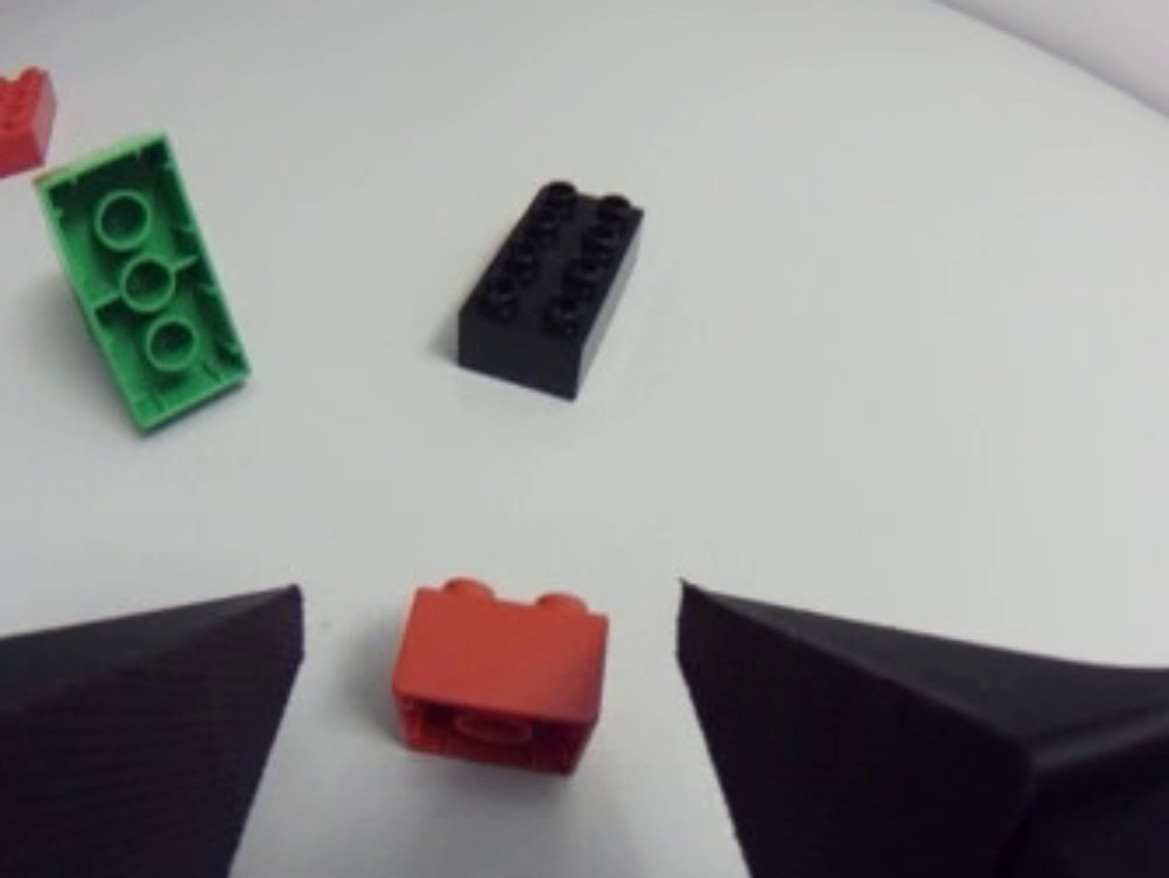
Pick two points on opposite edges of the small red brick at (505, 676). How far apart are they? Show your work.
Actual size ≈ 3.1 cm
Edge pixels: (398, 658), (598, 692)
Size in pixels = sqrt((598 - 398)^2 + (692 - 658)^2) = 203 px
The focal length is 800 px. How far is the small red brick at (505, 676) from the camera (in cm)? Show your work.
Distance from the camera = focal length * actual size / size in pixels = 800 * 3.1 / 203 = 12.2 cm
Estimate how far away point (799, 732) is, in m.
0.07
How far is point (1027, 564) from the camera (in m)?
0.16
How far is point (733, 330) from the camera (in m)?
0.22
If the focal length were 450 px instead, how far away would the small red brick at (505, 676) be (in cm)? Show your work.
Distance from the camera = focal length * actual size / size in pixels = 450 * 3.1 / 203 = 6.9 cm
